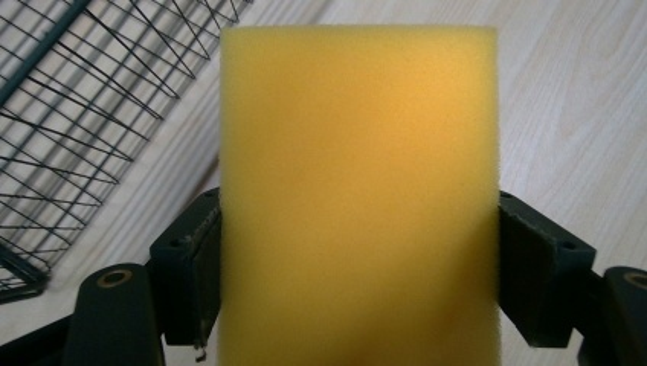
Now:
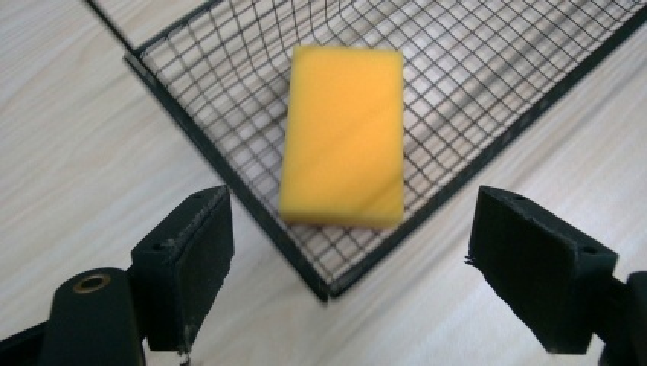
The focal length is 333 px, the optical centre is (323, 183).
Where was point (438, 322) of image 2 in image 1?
hidden
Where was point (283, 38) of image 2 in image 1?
out of view
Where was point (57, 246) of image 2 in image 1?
out of view
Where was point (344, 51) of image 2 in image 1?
out of view
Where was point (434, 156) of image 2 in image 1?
[158, 87]
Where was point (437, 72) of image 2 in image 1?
out of view
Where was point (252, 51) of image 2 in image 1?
out of view
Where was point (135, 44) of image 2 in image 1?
out of view
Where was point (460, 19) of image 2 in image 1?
out of view
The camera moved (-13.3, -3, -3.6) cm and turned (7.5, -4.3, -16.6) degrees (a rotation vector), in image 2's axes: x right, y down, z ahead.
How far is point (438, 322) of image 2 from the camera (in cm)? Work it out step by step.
In image 1: hidden, so can't triangulate
Estimated depth: about 19.7 cm
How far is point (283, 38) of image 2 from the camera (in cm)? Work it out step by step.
In image 1: out of view, so can't triangulate
Estimated depth: about 24.6 cm
